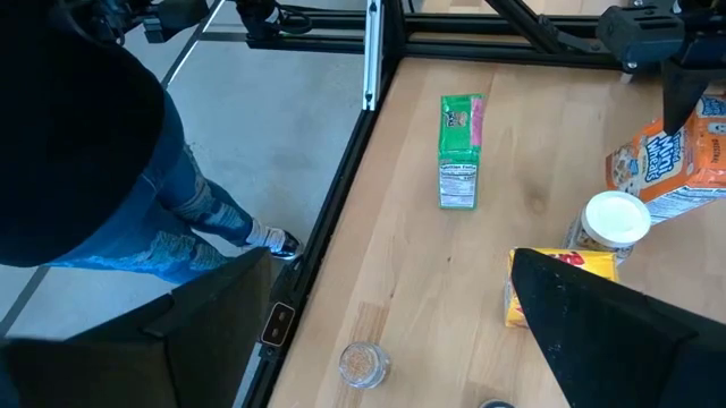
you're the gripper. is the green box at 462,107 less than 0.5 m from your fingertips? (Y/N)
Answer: Y
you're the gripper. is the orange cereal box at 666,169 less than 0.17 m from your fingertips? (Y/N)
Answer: N
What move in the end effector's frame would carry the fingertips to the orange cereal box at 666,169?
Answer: right 0.242 m; down 0.025 m; forward 0.198 m
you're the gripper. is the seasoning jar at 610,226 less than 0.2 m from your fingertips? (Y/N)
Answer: N
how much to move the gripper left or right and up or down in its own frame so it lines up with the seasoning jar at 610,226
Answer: right 0.185 m; down 0.063 m
